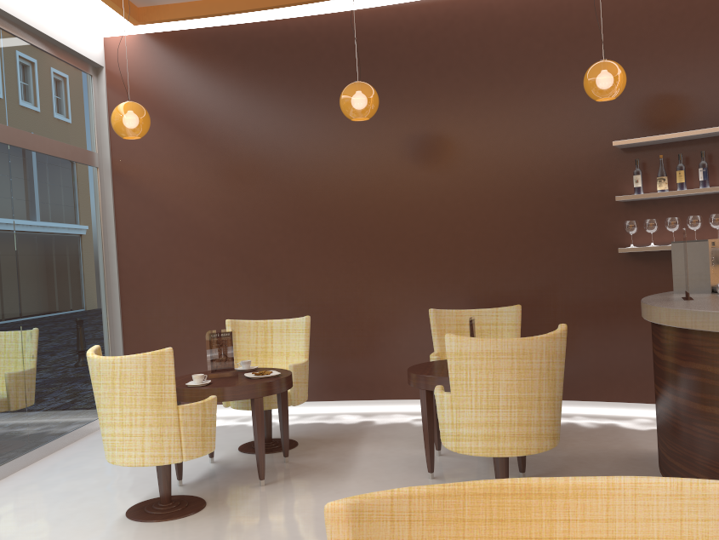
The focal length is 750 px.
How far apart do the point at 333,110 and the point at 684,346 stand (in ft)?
14.0

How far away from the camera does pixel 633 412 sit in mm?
6474

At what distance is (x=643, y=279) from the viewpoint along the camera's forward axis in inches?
248

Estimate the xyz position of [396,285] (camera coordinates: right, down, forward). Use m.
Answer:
(0.35, 0.15, 7.11)

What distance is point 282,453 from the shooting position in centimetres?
576

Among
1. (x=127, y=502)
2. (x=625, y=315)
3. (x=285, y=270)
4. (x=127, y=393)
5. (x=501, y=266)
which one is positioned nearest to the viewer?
(x=127, y=393)

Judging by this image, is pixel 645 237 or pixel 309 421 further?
pixel 309 421

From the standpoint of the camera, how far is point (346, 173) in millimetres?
7190

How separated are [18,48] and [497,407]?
4766 mm

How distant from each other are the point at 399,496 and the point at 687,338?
2.94m

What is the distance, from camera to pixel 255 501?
15.2 ft

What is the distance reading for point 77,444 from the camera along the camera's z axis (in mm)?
6496

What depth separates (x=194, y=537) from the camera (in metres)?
4.06

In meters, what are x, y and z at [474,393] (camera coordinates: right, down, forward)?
(0.61, 0.66, 4.02)

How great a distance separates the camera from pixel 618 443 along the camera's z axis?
18.1 ft

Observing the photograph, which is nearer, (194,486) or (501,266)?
(194,486)

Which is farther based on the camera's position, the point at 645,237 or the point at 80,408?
the point at 80,408

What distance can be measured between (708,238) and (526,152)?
1.66 m

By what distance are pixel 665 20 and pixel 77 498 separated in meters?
5.69

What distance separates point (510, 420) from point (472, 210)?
126 inches

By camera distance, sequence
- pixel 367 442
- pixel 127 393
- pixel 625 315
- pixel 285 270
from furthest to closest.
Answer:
pixel 285 270 → pixel 625 315 → pixel 367 442 → pixel 127 393

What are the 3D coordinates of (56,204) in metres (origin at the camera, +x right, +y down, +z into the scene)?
(-2.63, -0.57, 6.53)

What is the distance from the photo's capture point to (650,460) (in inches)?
198
